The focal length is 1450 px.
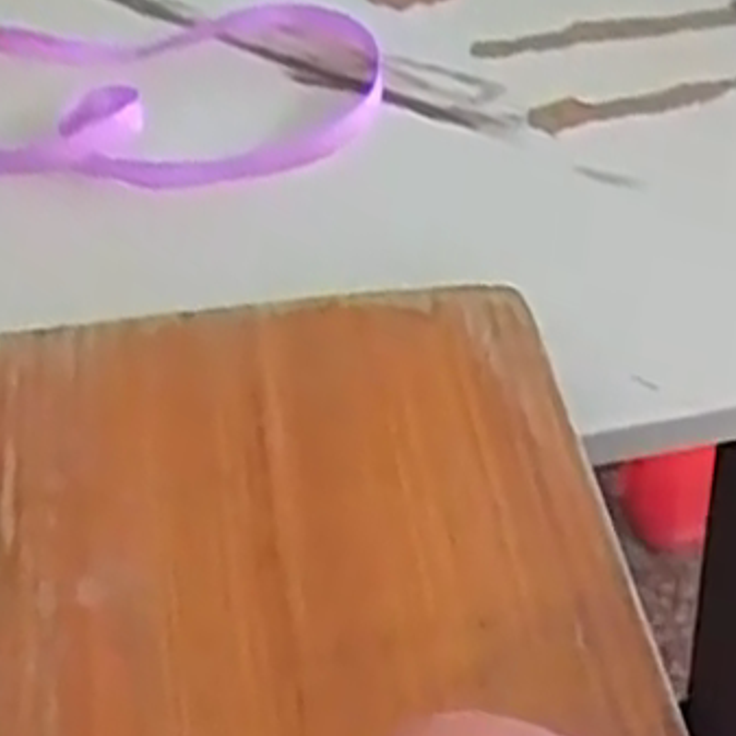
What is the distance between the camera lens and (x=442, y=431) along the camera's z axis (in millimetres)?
343

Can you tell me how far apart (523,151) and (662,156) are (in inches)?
1.86

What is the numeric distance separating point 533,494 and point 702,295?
178 millimetres

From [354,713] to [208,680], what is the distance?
3.0cm

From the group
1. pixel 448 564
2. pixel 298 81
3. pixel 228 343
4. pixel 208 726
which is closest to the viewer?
pixel 208 726

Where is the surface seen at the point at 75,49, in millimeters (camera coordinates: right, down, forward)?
(-106, -116, 544)

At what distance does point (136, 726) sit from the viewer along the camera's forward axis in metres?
0.28

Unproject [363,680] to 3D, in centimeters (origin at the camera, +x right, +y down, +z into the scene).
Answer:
(-0.1, 6.3, 29.2)

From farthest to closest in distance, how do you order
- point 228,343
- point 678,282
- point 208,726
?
point 678,282 > point 228,343 > point 208,726

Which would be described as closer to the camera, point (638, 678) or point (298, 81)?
point (638, 678)

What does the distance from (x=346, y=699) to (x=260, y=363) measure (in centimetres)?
9.7

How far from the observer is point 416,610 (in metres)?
0.30

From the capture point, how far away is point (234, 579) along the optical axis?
30.9 centimetres

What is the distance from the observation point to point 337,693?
0.951 ft

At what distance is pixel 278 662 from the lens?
11.61 inches

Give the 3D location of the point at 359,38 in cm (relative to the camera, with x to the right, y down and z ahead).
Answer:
(-0.3, -12.0, 53.9)

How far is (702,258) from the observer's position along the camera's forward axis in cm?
47.2

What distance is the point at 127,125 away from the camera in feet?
1.67

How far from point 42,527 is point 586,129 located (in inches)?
9.85

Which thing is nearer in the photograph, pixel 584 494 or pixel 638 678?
pixel 638 678

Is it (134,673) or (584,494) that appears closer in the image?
(134,673)

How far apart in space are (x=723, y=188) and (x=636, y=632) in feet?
0.68

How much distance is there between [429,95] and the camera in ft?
1.70
